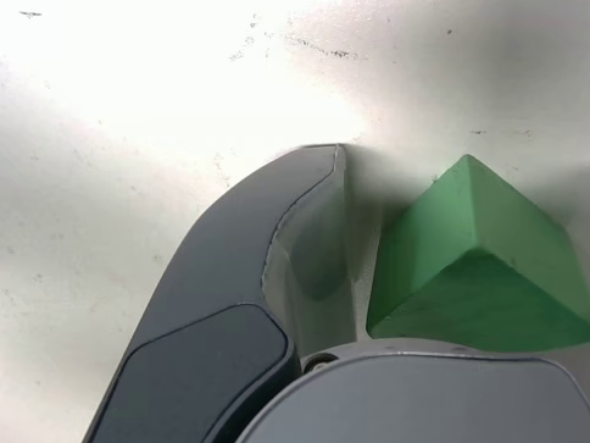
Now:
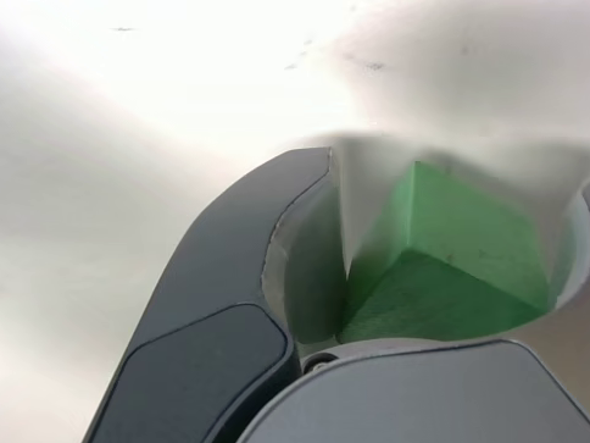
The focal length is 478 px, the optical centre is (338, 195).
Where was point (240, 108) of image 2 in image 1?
[180, 107]
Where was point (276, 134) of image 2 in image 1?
[225, 139]
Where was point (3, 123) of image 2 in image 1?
out of view
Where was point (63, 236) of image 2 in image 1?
[1, 255]
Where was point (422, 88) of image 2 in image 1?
[398, 80]
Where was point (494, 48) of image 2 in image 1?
[487, 26]
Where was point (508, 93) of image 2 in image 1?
[507, 84]
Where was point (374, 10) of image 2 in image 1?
out of view
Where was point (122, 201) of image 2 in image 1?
[59, 217]
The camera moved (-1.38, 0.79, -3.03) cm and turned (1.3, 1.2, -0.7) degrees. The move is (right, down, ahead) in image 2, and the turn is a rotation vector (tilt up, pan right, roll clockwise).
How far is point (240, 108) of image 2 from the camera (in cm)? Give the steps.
Same point in image 1: (180, 107)
Lens distortion: small
With the camera's turn undone = (180, 107) rotated by (-1.3, -1.2, 0.7) degrees = (170, 116)
Shift in x = 170 - 240 = -70 px
Pixels from centre = 170 - 338 = -168 px
Depth = (focal length · move right - pixels from centre · move ahead) / shift = (478 · (-1.38) - (-168) · (-3.03)) / (-70) = (-659.64 - 509.04) / (-70) = -1168.68 / (-70) = 16.7 cm
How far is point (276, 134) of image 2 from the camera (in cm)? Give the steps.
Same point in image 1: (225, 139)
Lens distortion: small
With the camera's turn undone = (225, 139) rotated by (-1.3, -1.2, 0.7) degrees = (215, 148)
Shift in x = 215 - 276 = -61 px
Pixels from centre = 215 - 338 = -123 px
Depth = (focal length · move right - pixels from centre · move ahead) / shift = (478 · (-1.38) - (-123) · (-3.03)) / (-61) = (-659.64 - 372.69) / (-61) = -1032.33 / (-61) = 16.9 cm
